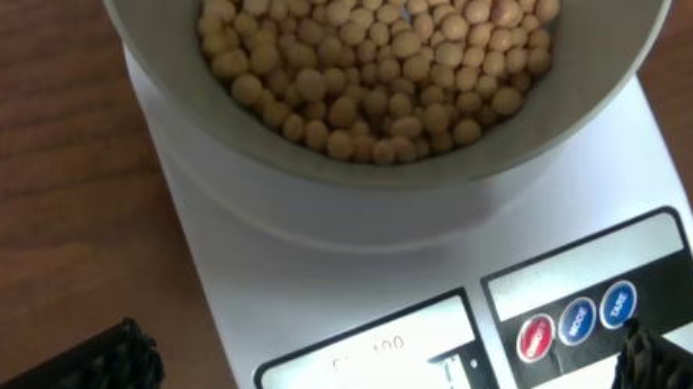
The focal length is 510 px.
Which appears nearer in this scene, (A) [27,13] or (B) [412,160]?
(B) [412,160]

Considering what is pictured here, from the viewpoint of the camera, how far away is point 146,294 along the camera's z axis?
17.8cm

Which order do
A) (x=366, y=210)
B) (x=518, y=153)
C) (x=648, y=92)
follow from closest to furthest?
(x=518, y=153) → (x=366, y=210) → (x=648, y=92)

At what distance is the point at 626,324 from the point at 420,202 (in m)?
0.08

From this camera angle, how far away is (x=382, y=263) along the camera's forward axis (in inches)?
6.05

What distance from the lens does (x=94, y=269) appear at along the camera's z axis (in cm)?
17.9

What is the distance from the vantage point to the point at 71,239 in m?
0.18

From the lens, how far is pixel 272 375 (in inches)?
6.04

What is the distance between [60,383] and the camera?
0.256ft

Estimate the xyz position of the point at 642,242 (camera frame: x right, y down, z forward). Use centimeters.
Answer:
(9.5, 1.6, 15.4)

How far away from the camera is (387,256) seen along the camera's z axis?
0.15 meters

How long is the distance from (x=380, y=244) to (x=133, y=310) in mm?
89

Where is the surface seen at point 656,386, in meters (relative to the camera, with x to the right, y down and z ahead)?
(0.054, 0.034, 0.085)

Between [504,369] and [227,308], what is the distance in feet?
0.28

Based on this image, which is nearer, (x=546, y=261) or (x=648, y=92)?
(x=546, y=261)

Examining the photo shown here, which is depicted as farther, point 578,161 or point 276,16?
point 578,161

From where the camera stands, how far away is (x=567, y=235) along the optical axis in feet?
0.51

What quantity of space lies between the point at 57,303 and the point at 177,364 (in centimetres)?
4.5

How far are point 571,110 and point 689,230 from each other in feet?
0.29

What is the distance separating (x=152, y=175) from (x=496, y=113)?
11.9cm

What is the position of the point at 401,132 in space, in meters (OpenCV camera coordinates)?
(0.014, -0.016, 0.125)

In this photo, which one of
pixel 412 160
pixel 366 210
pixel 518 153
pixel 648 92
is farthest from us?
pixel 648 92

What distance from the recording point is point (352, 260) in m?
0.15
